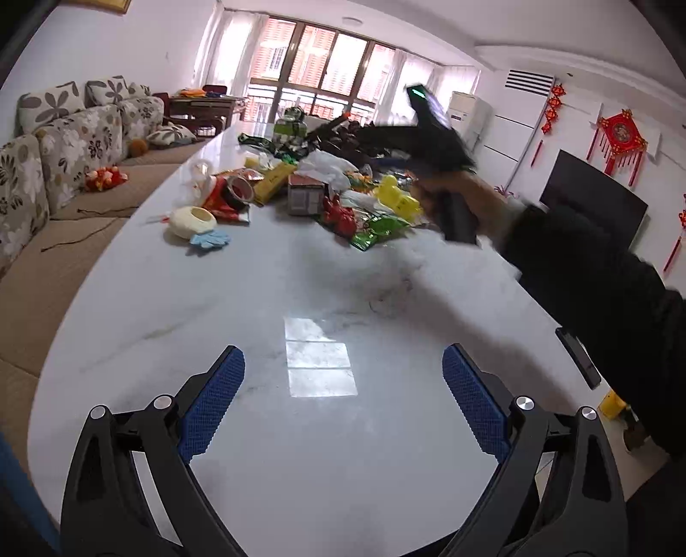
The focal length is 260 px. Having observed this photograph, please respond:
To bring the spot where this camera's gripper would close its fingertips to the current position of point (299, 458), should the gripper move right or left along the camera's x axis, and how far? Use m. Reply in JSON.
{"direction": "left", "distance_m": 0.028}

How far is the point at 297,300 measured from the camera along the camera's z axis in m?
0.244

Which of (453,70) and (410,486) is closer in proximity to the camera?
(410,486)

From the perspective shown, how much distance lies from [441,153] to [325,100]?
4.853 metres

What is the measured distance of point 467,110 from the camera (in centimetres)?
285.5

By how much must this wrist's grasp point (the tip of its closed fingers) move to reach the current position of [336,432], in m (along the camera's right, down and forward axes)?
(-0.005, 0.068, 0.024)

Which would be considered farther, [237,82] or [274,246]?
[237,82]

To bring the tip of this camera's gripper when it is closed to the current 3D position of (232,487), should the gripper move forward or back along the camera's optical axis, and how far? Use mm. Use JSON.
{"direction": "back", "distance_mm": 26}

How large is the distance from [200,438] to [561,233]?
32.3 centimetres

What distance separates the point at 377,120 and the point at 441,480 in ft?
16.968

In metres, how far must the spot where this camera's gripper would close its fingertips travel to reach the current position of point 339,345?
0.089

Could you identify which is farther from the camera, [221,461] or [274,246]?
[274,246]

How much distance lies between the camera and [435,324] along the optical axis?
0.902 ft

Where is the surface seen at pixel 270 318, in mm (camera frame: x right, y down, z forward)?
(-63, 35, 217)

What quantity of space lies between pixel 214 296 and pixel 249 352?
0.068 m

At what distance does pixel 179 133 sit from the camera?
1.626 meters

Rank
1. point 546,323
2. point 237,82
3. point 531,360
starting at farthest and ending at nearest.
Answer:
point 237,82, point 546,323, point 531,360

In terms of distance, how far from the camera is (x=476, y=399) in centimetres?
8.1

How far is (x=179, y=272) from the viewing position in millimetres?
222

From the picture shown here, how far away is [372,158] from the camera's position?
25.39 inches

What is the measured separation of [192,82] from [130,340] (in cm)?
425.5

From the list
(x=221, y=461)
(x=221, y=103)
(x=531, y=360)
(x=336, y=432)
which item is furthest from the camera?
(x=221, y=103)

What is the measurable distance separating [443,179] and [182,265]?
29.8cm

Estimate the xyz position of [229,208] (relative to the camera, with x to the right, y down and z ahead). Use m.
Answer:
(-0.152, -0.092, 0.318)

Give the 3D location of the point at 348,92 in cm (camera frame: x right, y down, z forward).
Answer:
(6.2, -337.9, 394.8)

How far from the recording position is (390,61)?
3.612 metres

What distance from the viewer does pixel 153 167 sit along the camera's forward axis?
3.987ft
